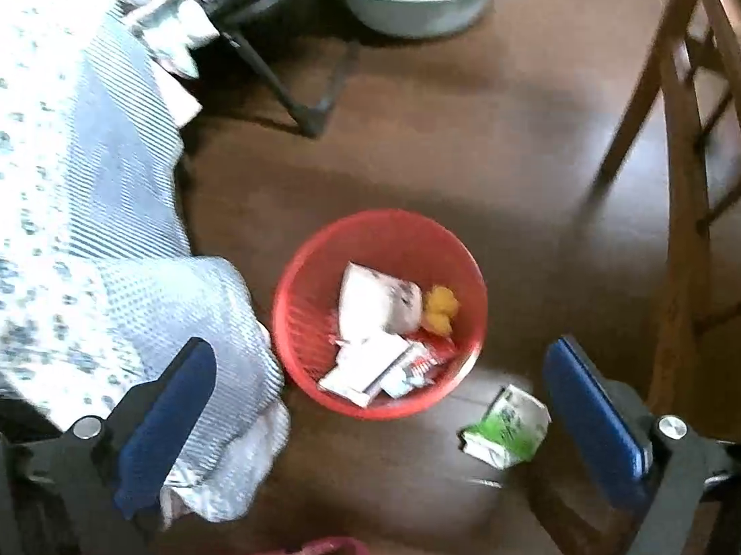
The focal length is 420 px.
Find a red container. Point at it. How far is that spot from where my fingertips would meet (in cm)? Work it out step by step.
Where the fingertips would meet: pixel (386, 340), depth: about 12.9 cm
Red container: pixel (405, 244), depth: about 46.0 cm
Forward = object depth - fingertip depth = 46.0 - 12.9 = 33.1 cm
Right of the fingertips: about 2.3 cm
Down from the fingertips: about -1.6 cm
Total distance = sqrt(forward^2 + right^2 + down^2) = sqrt(33.1^2 + 2.3^2 + (-1.6)^2) = 33.2 cm
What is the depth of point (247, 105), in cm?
80.3
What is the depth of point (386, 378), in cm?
44.3
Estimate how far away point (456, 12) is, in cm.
71.4
